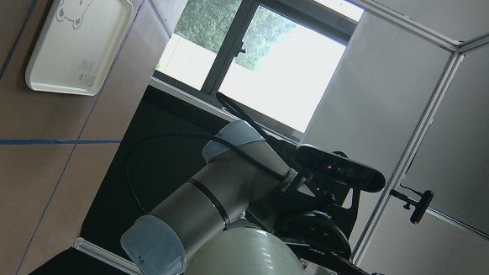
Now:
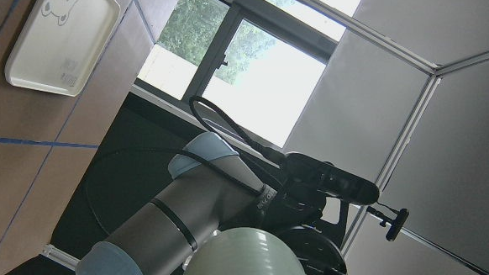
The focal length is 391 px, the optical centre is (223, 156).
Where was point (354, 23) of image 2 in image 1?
[371, 5]
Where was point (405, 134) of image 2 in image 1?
[427, 115]
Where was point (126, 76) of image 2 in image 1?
[143, 71]
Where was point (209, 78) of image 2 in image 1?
[228, 66]
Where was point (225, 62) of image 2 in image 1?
[243, 50]
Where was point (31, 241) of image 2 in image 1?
[62, 235]
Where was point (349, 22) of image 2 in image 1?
[366, 3]
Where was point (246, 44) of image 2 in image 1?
[266, 28]
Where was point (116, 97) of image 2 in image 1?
[135, 92]
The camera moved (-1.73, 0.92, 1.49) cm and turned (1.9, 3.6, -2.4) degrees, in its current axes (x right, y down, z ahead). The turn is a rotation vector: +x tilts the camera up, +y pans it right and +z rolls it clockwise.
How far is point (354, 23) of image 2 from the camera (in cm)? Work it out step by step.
Same point in image 1: (371, 5)
Lens distortion: small
Without the rotation = (371, 5) rotated by (-1.9, -3.6, 2.4) degrees = (348, 28)
Parallax in x = 348 - 354 = -6 px, too small to triangulate
Estimated depth ≈ 133.6 cm
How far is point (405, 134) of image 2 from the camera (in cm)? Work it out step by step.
Same point in image 1: (427, 115)
Lens distortion: small
Without the rotation = (427, 115) rotated by (-1.9, -3.6, 2.4) degrees = (397, 137)
Parallax in x = 397 - 405 = -8 px, too small to triangulate
Estimated depth ≈ 133.4 cm
